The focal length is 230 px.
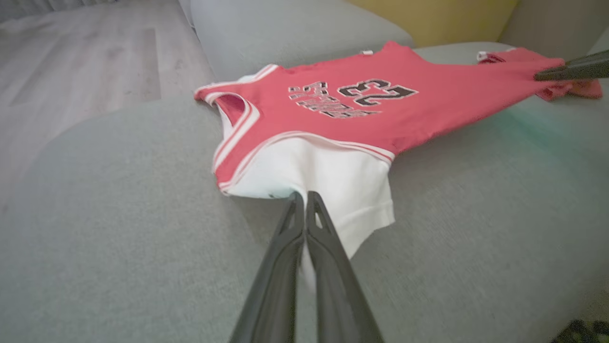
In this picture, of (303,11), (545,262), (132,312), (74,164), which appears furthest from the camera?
(303,11)

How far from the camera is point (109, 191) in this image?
24.2cm

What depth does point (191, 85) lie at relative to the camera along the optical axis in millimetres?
1152

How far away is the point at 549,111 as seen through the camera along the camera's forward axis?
0.343 m

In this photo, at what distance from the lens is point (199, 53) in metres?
1.417

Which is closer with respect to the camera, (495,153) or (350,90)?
(495,153)

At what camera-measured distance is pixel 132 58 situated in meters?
1.377

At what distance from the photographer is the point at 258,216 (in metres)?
0.219

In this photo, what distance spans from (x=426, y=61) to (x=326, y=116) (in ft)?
0.892

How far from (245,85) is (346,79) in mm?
160

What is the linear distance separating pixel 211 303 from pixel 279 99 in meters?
0.259

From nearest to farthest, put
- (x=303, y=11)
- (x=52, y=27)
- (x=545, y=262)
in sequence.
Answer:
(x=545, y=262) < (x=303, y=11) < (x=52, y=27)

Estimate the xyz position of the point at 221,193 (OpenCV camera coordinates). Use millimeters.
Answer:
(-83, 12, 234)

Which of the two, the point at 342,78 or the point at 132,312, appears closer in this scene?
the point at 132,312

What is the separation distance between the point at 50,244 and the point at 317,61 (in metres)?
0.594

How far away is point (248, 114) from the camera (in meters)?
0.278

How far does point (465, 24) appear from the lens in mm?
655

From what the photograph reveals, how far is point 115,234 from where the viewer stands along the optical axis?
209 mm

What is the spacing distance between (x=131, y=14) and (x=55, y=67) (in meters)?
1.147

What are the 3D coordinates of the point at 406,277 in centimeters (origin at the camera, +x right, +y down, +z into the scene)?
(8.5, 8.0, 19.1)

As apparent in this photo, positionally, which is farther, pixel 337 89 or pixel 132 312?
pixel 337 89

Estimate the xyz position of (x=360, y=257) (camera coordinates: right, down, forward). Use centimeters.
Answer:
(4.8, 6.5, 19.8)

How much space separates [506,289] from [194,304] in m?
0.258
